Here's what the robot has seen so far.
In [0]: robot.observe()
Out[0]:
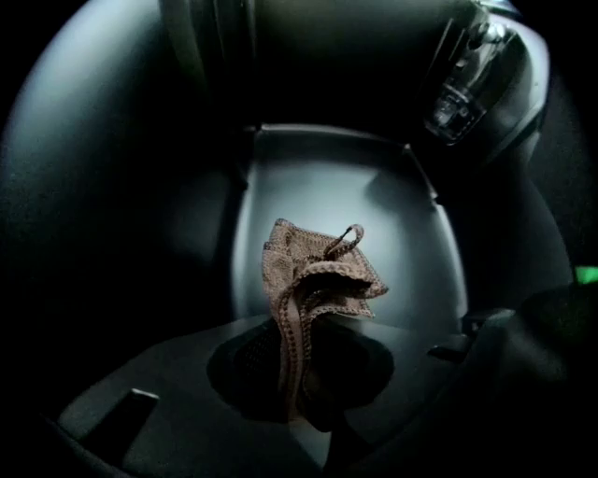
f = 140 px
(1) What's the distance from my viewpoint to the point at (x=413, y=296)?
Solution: About 0.127 m
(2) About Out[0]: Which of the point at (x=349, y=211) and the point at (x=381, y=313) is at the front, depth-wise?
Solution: The point at (x=381, y=313)
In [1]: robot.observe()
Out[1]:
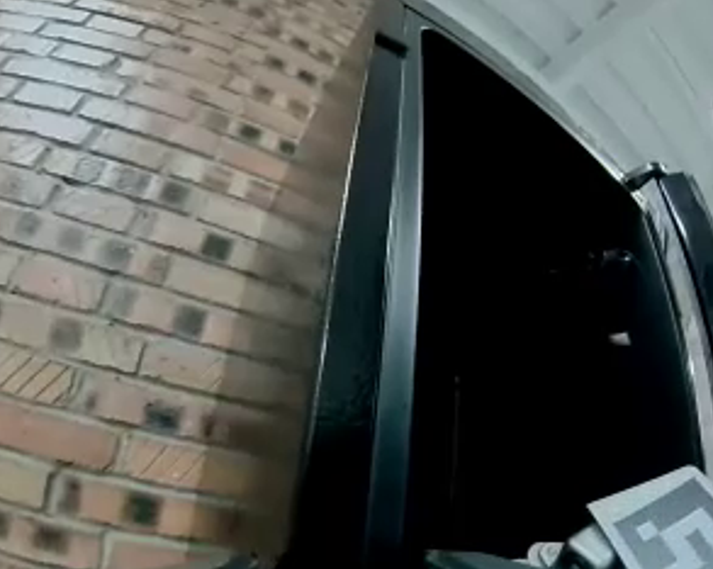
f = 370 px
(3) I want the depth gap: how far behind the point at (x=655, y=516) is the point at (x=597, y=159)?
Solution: About 0.217 m
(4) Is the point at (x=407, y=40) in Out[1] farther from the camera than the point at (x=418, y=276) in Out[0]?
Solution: Yes
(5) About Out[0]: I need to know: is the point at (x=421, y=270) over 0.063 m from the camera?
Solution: Yes
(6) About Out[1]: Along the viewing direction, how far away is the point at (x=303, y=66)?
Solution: About 0.761 m
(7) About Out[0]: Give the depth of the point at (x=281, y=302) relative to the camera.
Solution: About 0.086 m
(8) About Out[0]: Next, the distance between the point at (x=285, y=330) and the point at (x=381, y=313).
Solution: About 0.103 m
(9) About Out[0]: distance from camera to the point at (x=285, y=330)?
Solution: About 0.081 m
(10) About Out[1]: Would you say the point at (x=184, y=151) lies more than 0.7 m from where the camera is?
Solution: No
